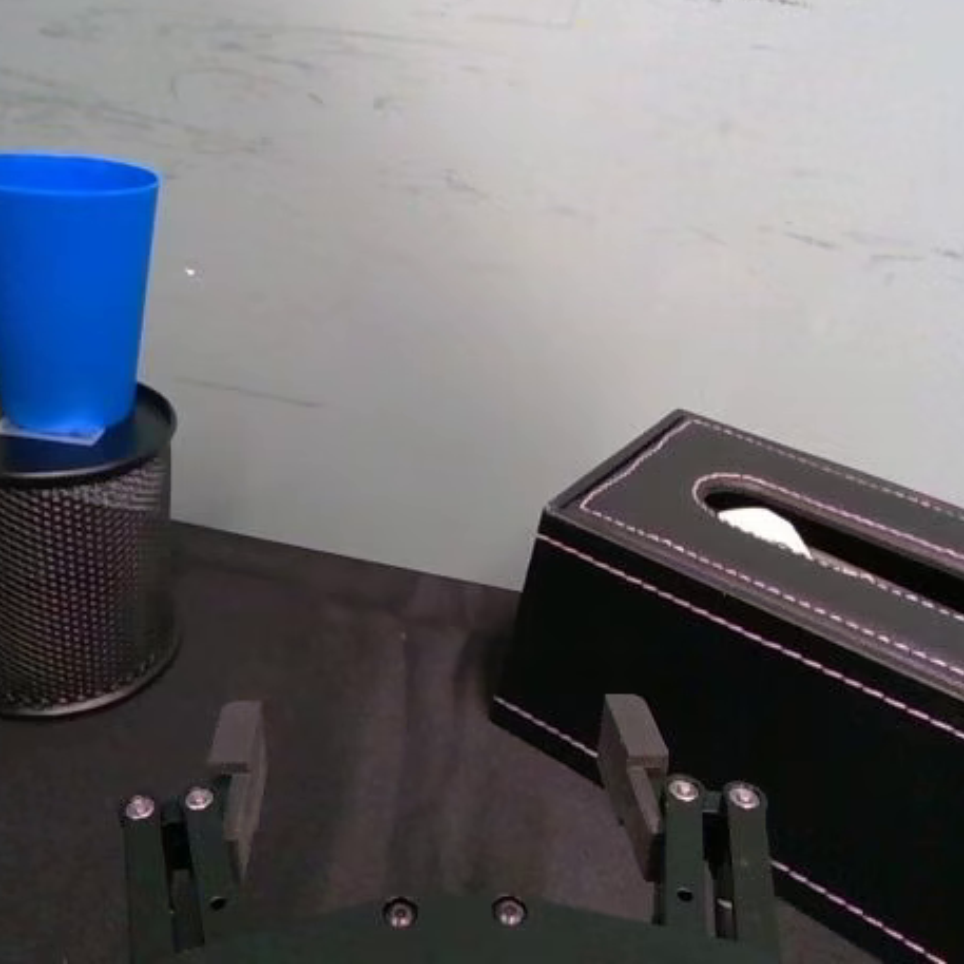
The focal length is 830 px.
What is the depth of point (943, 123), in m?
0.484
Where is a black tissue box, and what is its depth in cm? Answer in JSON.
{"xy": [863, 678], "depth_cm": 22.0}
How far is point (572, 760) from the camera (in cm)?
29.4
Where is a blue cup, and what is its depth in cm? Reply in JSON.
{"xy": [58, 226], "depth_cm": 23.6}
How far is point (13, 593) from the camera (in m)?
0.264
